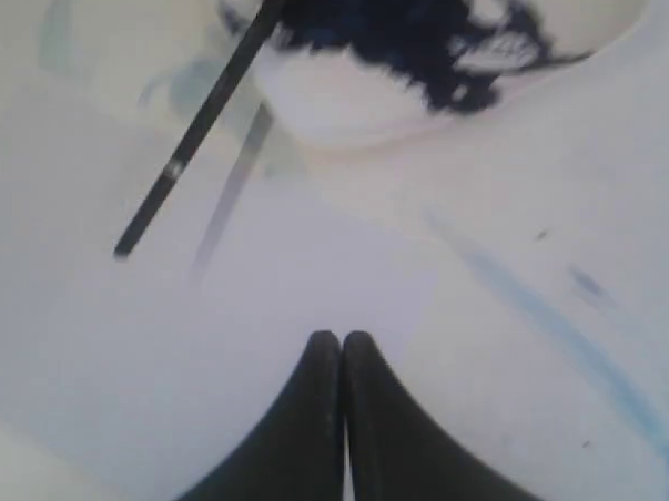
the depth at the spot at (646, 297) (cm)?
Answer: Looks like 29.5 centimetres.
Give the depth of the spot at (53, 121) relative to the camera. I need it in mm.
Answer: Estimated at 348 millimetres.
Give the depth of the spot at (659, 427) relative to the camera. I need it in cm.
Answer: Looks like 28.6 centimetres.
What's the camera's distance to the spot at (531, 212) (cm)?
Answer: The camera is 30.8 centimetres from the spot at (531, 212).
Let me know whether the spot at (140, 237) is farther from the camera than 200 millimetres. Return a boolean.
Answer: true
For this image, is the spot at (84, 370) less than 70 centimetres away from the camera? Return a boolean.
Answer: true
